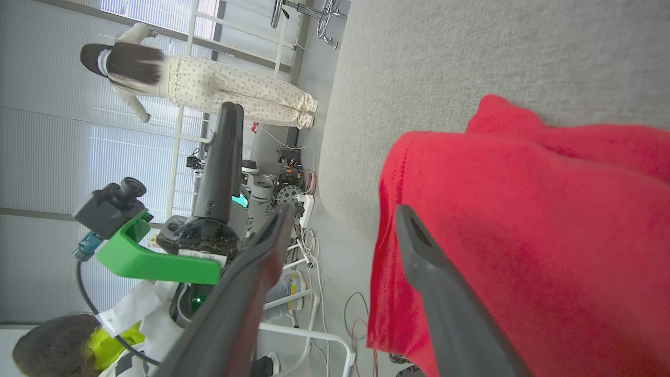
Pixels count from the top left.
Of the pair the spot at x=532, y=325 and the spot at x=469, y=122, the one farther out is the spot at x=469, y=122.
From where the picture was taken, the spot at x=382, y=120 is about 267 mm away.
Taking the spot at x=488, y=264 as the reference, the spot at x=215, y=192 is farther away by 67 mm.
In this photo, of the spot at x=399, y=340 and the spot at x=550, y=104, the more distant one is the spot at x=399, y=340.
